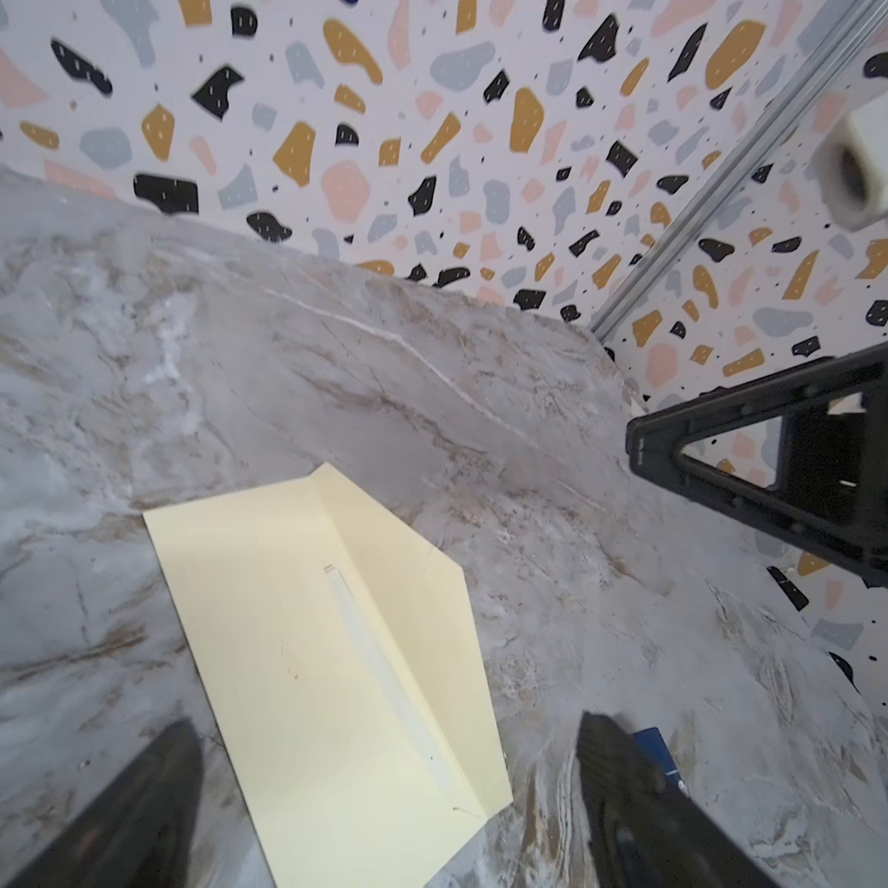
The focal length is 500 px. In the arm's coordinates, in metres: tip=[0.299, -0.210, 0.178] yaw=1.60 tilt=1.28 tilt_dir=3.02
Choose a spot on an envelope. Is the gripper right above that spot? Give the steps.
Envelope: pixel (304, 653)
Going straight down, the gripper lands at: (200, 883)
Offset right in the picture ≈ 0.032 m
Offset up in the picture ≈ 0.095 m
Picture right, in the arm's axes = (cos(yaw), sin(yaw)) = (cos(1.60), sin(1.60)) = (-0.029, 1.000)
Picture up, in the arm's axes = (-sin(yaw), cos(yaw)) = (-1.000, -0.029)
Move = offset right × picture right + offset up × picture up = 0.032 × (-0.029, 1.000) + 0.095 × (-1.000, -0.029) = (-0.096, 0.029) m
Target = tip + move = (0.299, -0.210) + (-0.096, 0.029) = (0.203, -0.181) m
Distance to move = √((-0.096)² + 0.029²) = 0.100 m
Lined up (within 0.02 m)? 0.100 ≥ 0.02, so no
